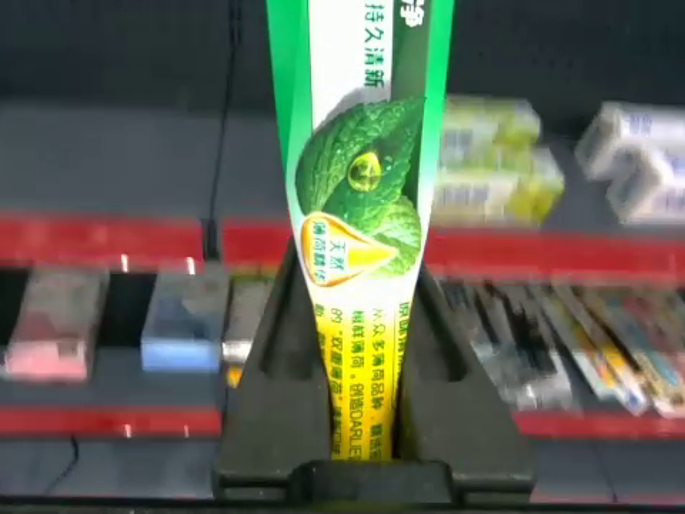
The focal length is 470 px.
### The spot at pixel <233, 163> or the shelf at <40, 234>: which one is nearer the camera?
the shelf at <40, 234>

### I need to know: is the spot at pixel <644, 461> nearer the camera than the spot at pixel <545, 169> is? (yes/no)
no

### What's the distance from my viewpoint to the spot at pixel <79, 20>?
approx. 53.7cm

### how far between the spot at pixel <79, 20> and the shelf at <40, 234>
approx. 33.3cm

### Give me the depth of the spot at pixel <141, 257>.
approx. 36.9cm

### Is it the spot at pixel <7, 126> or the spot at pixel <99, 361> that's farther from the camera?
the spot at pixel <99, 361>

### Q: distance between the spot at pixel <644, 461> and the spot at pixel <99, 361>?
approx. 118.9cm

